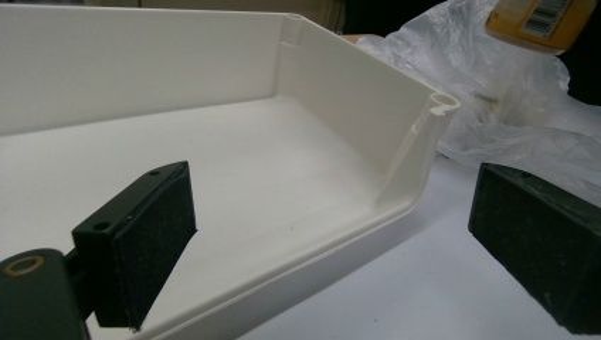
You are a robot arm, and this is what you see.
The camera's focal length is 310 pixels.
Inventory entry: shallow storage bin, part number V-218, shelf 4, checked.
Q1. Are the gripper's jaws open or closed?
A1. The gripper's jaws are open.

Q2. Roughly how far is the bag at (496,91) from the point at (43,106) in the actual scene?
A2. 38.3 cm

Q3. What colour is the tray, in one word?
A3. White

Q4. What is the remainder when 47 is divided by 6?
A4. The remainder is 5.

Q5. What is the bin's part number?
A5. The bin's part number is V-218.

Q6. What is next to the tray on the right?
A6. A clear plastic bag

Q7. Estimate the true distance between the tray at (333,99) and the point at (257,190).
A7. 11.4 cm

Q8. From this vantage point, how far off is the point at (529,208)?
A8. 7.7 cm

Q9. Camera distance of the bag at (496,91)?
A9. 28.9 cm

